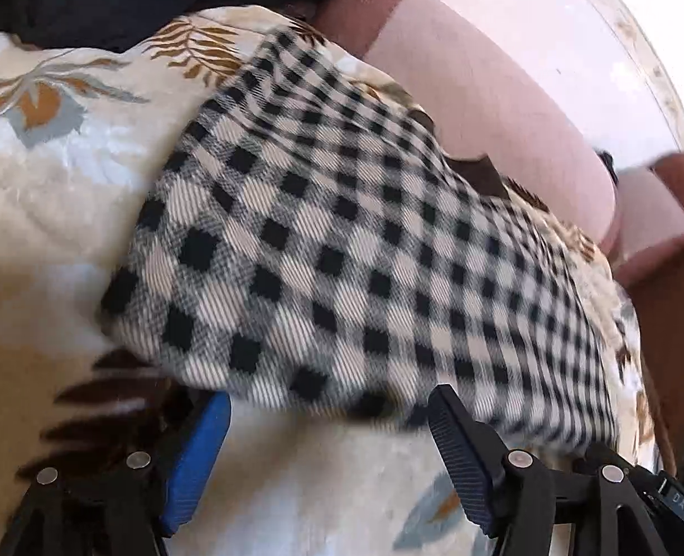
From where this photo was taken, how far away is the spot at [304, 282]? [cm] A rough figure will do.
14 cm
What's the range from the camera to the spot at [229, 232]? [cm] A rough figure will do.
12 cm
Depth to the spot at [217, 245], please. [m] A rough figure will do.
0.12 m
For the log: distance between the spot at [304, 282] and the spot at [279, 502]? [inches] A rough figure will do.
3 in
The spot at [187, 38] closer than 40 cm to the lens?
yep
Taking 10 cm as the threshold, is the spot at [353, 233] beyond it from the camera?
yep
